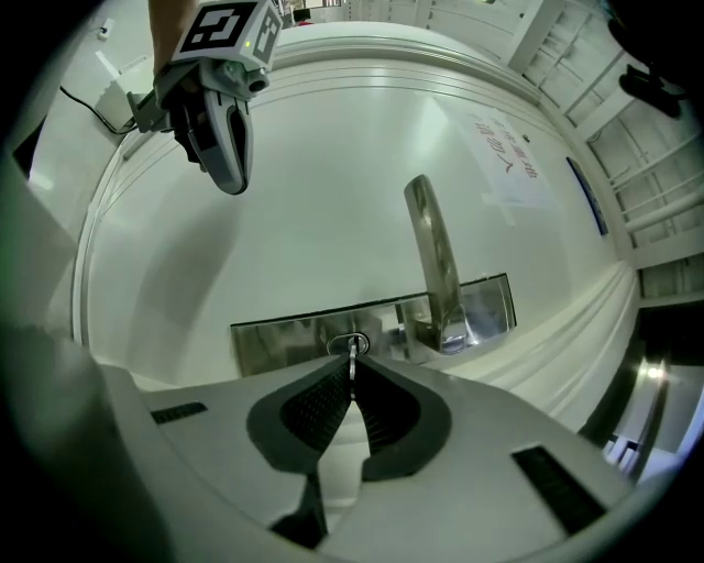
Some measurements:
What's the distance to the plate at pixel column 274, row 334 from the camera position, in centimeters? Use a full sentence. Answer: Measured from the camera, the plate at pixel column 274, row 334 is 15.3 centimeters away.
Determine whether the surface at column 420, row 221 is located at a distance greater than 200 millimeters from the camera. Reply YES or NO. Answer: NO.
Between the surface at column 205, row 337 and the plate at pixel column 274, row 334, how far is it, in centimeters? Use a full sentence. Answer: The plate at pixel column 274, row 334 and the surface at column 205, row 337 sit about 10.0 centimeters from each other.
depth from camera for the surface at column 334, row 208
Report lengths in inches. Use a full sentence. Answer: The z-distance from the camera to the surface at column 334, row 208 is 7.2 inches.
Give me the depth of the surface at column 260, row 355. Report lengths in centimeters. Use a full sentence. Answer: Relative to the camera, the surface at column 260, row 355 sits at a depth of 15.0 centimeters.
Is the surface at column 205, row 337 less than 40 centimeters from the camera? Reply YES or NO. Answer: YES.
